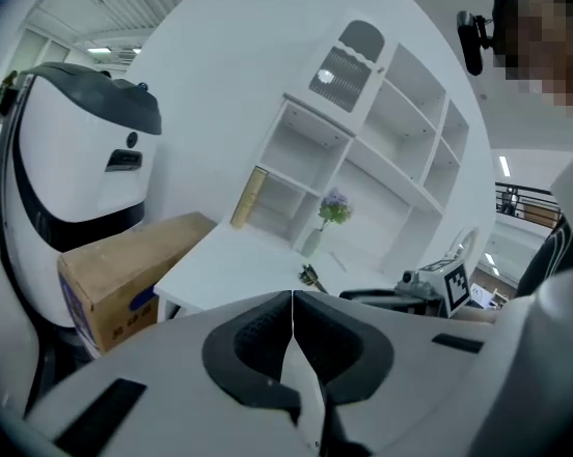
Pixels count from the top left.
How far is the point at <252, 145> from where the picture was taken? approx. 71.2 centimeters
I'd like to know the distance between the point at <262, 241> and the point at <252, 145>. approx. 48.6 centimeters
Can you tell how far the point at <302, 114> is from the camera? approx. 49.3 centimeters
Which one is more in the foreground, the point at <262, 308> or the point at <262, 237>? the point at <262, 308>
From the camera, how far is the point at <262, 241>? approx. 59.4 centimeters
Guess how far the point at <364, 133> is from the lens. approx. 72.1 centimeters
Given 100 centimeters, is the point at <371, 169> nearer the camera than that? yes
